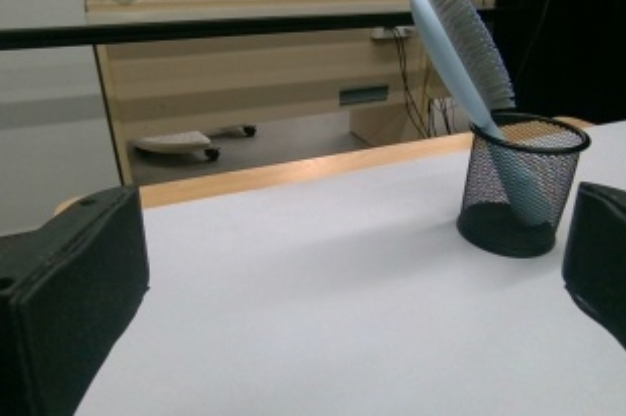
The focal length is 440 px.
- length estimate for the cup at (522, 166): 5.0 inches
